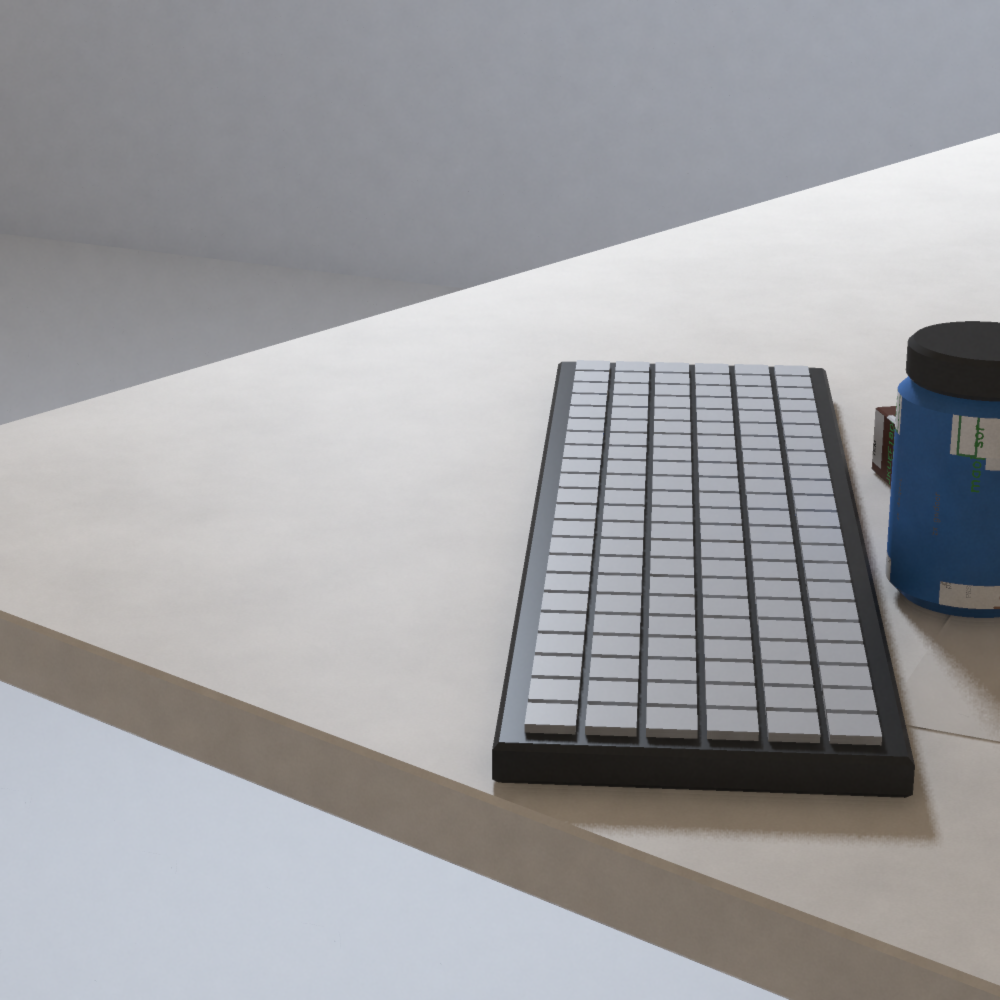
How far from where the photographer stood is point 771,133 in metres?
4.64

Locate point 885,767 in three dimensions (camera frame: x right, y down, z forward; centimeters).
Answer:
(11.8, 8.2, 70.1)

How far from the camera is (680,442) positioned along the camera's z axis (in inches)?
38.78

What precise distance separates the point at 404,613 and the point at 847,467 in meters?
0.23

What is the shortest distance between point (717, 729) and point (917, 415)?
17.5 cm

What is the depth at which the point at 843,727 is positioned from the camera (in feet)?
2.34

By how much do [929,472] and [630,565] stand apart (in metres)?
0.11

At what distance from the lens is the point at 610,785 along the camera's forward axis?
711 mm

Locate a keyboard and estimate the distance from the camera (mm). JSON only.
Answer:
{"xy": [698, 593], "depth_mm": 828}

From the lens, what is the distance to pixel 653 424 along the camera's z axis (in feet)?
3.34

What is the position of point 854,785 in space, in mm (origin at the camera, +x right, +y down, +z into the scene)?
(109, 88, 704)

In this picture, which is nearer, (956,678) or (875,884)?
(875,884)

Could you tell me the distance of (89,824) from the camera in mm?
2650

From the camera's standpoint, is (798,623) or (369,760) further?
(798,623)

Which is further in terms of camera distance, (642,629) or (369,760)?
(642,629)

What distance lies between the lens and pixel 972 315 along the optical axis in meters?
1.26

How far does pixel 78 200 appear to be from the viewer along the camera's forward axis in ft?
17.71

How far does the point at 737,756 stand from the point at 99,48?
15.689 ft
